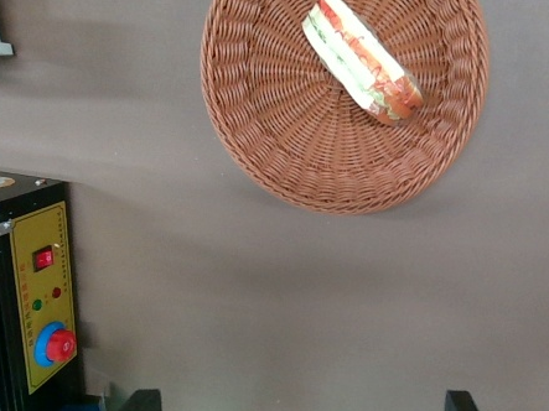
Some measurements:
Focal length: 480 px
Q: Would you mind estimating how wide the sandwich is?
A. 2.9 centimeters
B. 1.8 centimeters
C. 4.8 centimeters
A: C
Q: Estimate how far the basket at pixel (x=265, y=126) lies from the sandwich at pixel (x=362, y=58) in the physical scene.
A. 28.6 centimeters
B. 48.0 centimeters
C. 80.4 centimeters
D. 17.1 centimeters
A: D
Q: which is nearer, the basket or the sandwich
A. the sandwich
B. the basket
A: A
